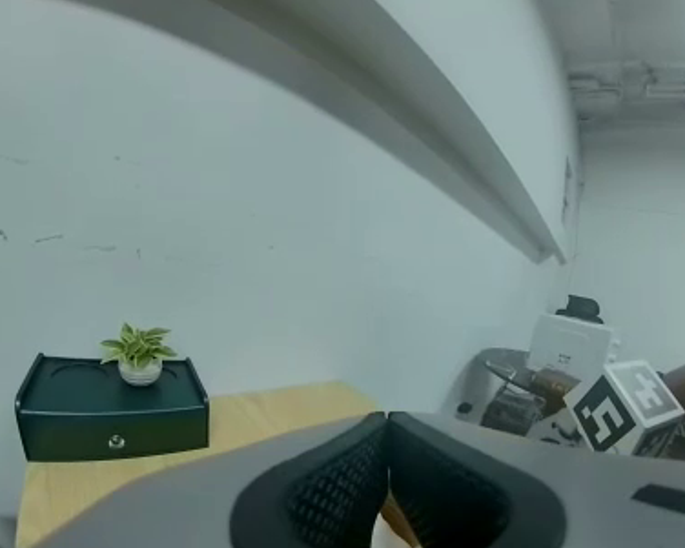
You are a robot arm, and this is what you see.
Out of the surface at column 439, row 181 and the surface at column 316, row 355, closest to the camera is the surface at column 316, row 355.
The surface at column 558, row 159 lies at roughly 1441 mm from the camera.
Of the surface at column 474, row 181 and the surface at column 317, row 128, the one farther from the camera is the surface at column 474, row 181.
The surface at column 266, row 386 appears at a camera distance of 548 mm.
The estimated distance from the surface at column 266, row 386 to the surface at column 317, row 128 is 548 mm.
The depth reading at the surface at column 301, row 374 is 601 mm.
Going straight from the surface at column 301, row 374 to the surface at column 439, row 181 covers 720 mm.
